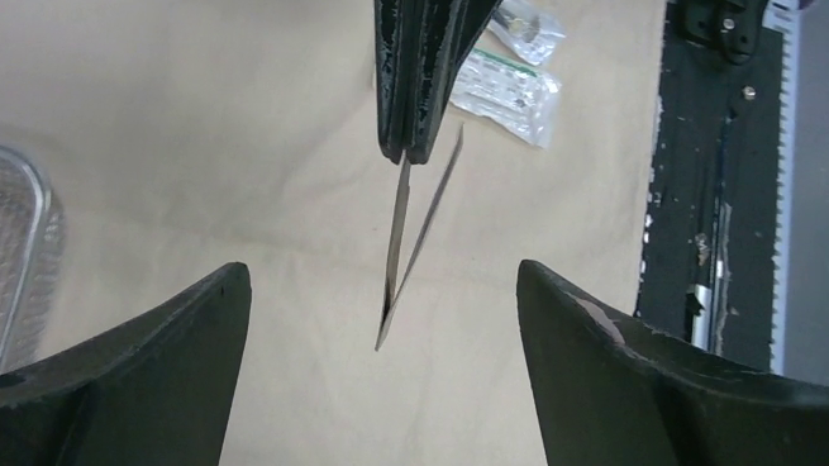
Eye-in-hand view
Quick one: lateral offset from the jaws to the thin metal instrument, in cm?
-> right 0.5 cm
